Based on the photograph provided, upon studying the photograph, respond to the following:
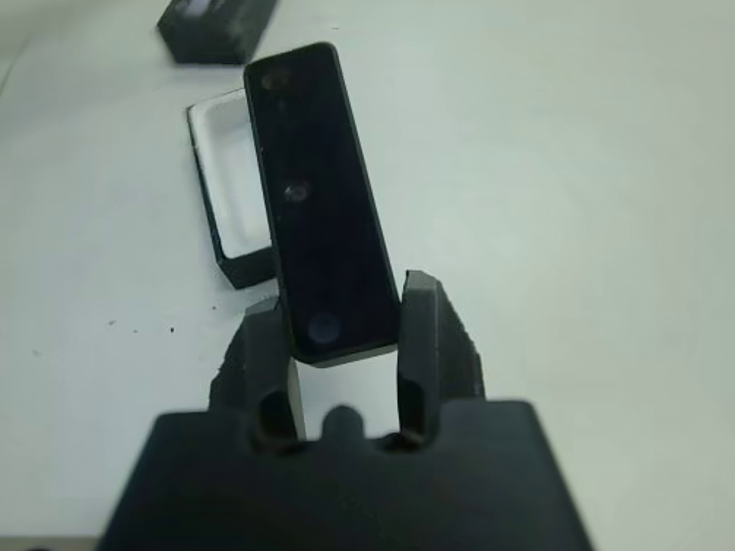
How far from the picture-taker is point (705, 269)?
0.19 metres

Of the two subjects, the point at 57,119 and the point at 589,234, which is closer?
the point at 589,234

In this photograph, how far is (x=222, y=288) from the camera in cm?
20.3

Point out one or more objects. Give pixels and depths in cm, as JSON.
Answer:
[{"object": "box", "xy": [218, 205], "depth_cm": 20.0}]

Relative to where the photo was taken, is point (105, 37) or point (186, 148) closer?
point (186, 148)

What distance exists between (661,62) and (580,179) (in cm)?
9.9

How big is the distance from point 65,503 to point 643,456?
219 millimetres

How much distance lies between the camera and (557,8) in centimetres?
28.6

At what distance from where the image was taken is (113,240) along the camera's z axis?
0.736 ft

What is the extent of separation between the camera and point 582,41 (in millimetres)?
267

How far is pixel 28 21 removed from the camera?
34.8 centimetres

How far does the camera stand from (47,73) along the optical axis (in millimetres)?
306

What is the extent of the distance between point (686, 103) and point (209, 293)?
0.851 feet

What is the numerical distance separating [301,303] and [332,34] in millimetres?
246

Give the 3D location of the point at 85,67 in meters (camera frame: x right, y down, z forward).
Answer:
(-0.196, -0.144, 0.305)

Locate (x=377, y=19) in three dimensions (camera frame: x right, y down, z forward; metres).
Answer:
(0.006, -0.168, 0.300)

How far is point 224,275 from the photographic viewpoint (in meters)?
0.21

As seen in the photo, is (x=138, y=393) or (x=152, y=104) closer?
(x=138, y=393)
